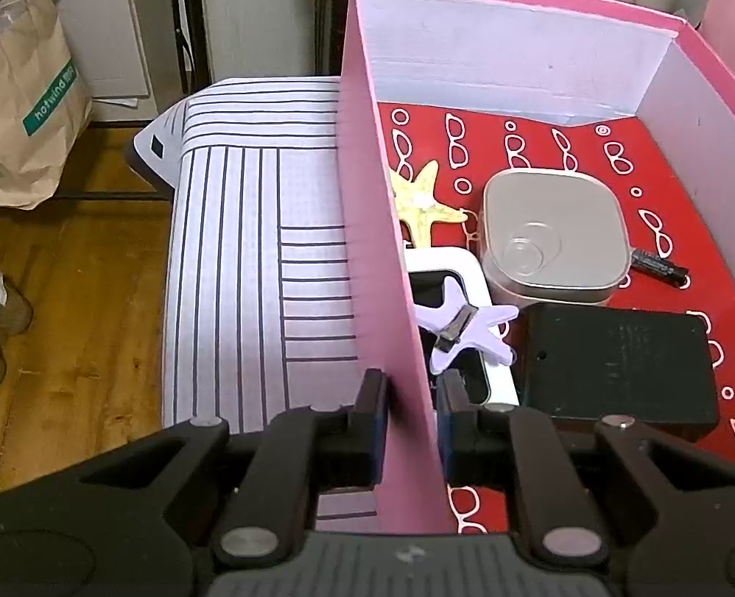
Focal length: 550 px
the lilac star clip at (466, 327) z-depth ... 22.4 cm.
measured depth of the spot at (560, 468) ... 7.6 cm.
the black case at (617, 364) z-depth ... 22.4 cm.
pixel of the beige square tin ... (554, 235)
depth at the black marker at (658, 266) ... 26.1 cm.
